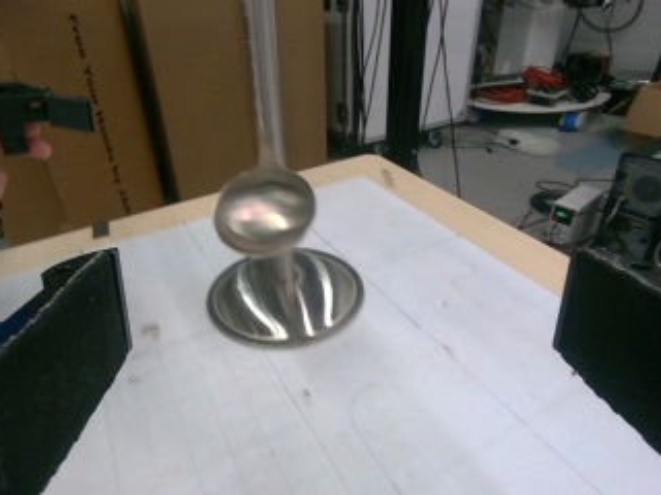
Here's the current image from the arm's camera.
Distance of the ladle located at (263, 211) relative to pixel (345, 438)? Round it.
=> The distance from pixel (345, 438) to the ladle located at (263, 211) is 16 cm.
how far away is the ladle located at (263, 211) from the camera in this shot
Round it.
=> The ladle located at (263, 211) is at a depth of 29 cm.
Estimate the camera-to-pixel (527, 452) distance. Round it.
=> In this image, the depth of pixel (527, 452) is roughly 29 cm.
